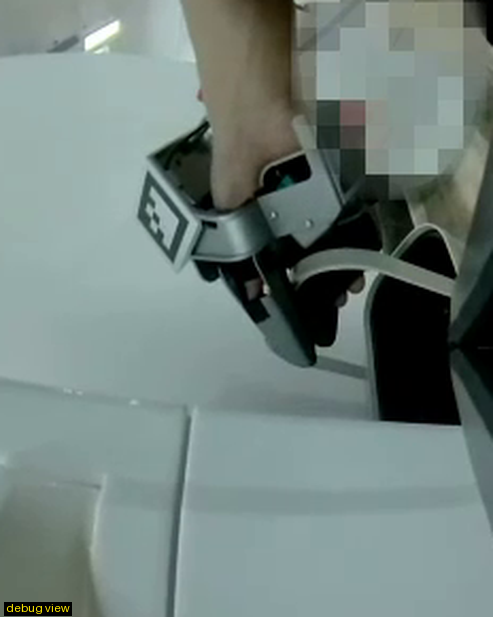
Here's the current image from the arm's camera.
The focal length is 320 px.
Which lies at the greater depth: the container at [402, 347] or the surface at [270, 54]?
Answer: the container at [402, 347]
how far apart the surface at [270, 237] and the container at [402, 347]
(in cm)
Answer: ~29.7 cm
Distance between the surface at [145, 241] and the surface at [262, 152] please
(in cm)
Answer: ~34.7 cm
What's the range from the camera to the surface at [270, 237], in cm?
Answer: ~19.9 cm
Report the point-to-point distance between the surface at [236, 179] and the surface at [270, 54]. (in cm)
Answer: ~7.8 cm
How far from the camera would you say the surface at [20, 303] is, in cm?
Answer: ~40.9 cm
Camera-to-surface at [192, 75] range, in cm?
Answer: ~85.3 cm
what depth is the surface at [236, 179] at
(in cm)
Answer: ~19.4 cm
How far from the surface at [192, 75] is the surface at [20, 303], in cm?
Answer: ~80.9 cm
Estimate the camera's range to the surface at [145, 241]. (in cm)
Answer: ~49.2 cm
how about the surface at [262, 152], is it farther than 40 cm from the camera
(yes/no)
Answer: no
